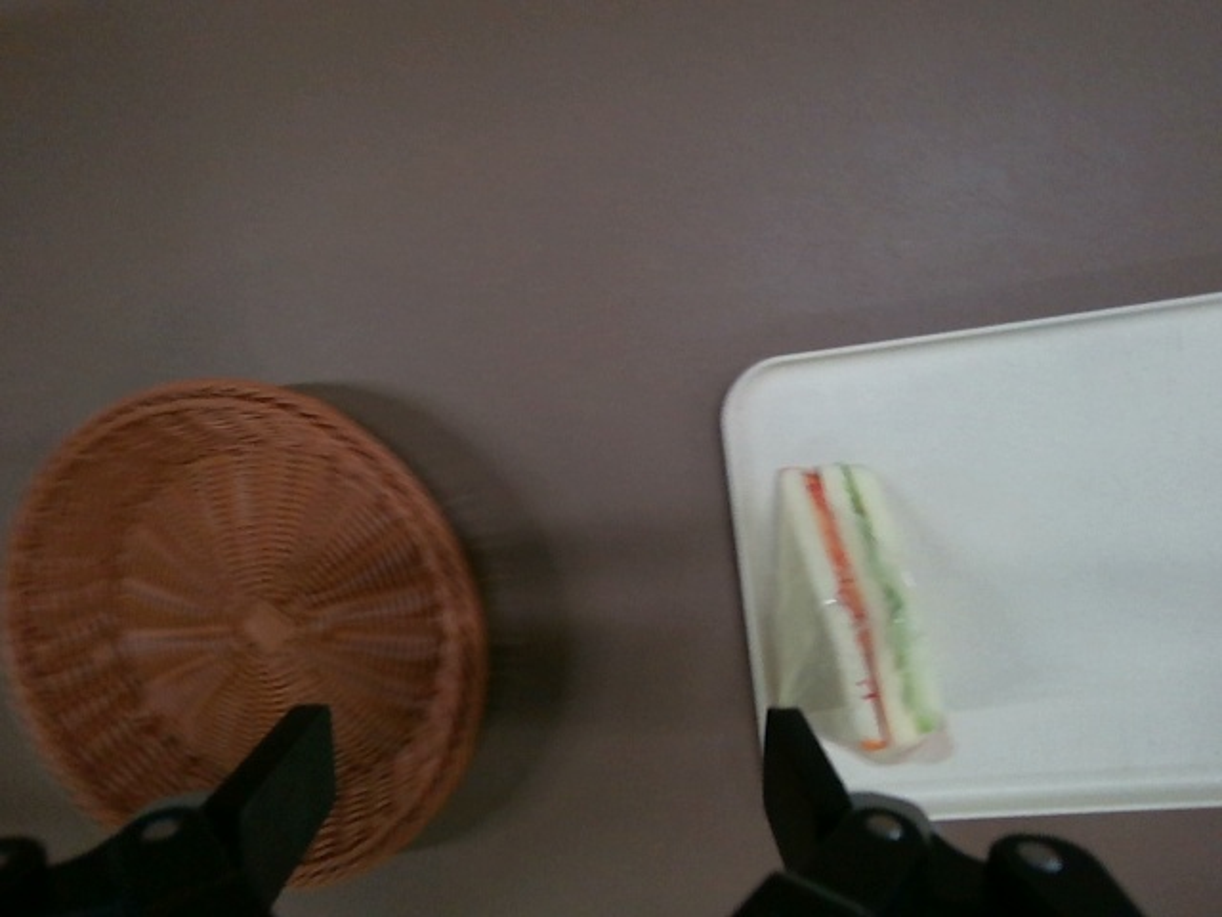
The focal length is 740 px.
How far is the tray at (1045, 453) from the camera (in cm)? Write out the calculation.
Real span ≈ 26.6 cm
Edge pixels: (970, 330), (992, 815)
Apparent span = √((992 − 970)² + (815 − 330)²) = 485 px
Distance from the camera = focal length × real span ÷ apparent span = 740 × 26.6 ÷ 485 = 40.6 cm
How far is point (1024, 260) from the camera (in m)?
0.373
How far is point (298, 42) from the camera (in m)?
0.413
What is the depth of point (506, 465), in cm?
42.6
